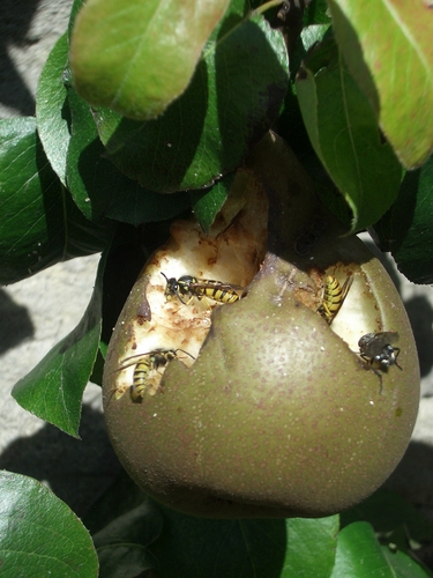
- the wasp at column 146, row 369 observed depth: 8 inches
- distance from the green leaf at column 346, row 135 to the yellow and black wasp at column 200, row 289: 2 inches
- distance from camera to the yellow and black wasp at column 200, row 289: 9 inches
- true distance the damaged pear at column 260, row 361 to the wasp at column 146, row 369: 1 inch
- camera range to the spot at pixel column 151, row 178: 9 inches
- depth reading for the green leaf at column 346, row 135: 8 inches
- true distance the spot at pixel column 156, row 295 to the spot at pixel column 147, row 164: 1 inch
